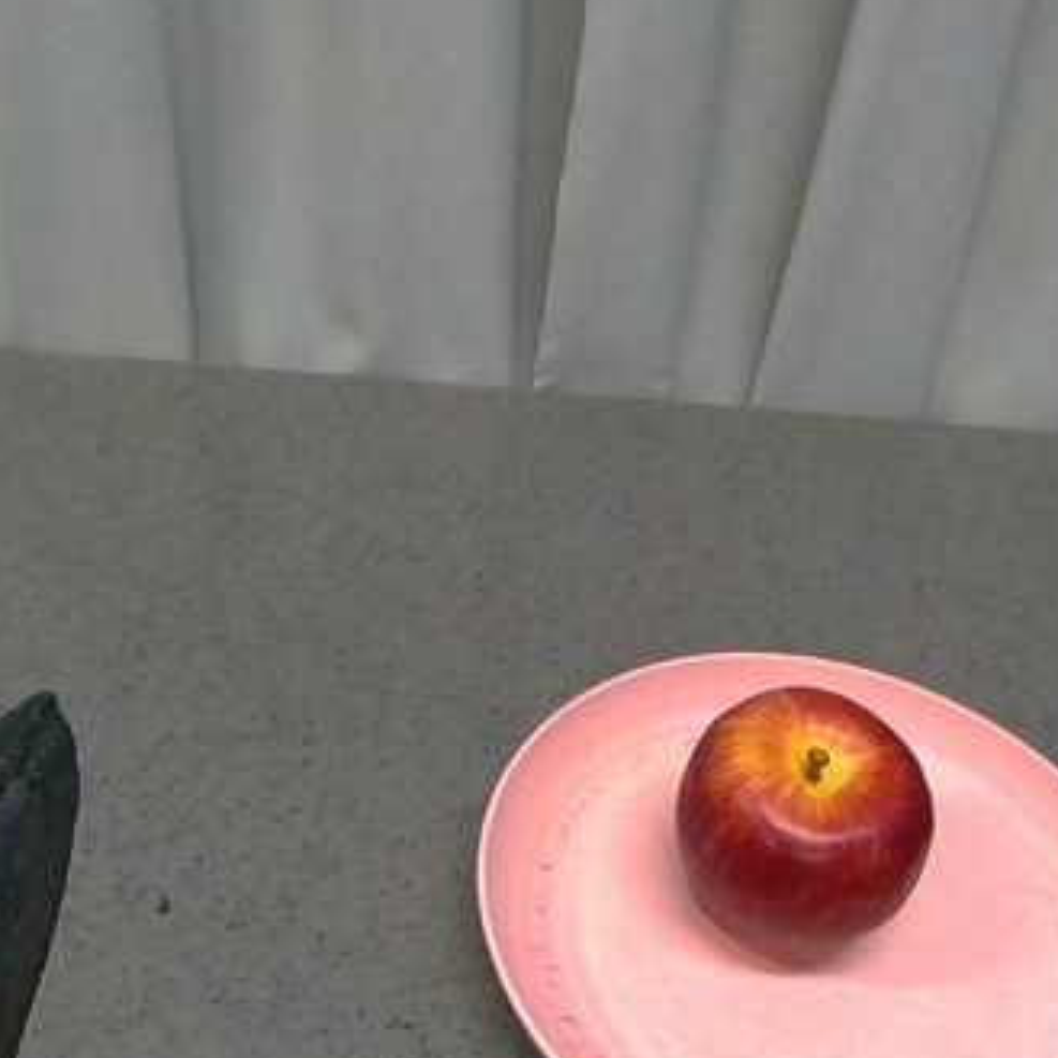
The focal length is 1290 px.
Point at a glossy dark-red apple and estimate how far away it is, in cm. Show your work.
Pixel: (799, 802)
Opposite edges: (729, 930), (874, 713)
Apparent size = sqrt((874 - 729)**2 + (930 - 713)**2) = 261 px
Physical size ~ 8.2 cm
Depth = focal length * physical size / apparent size = 1290 * 8.2 / 261 = 40.5 cm
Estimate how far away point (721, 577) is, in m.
0.601
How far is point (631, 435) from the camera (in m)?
0.708
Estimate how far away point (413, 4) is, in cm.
62.8
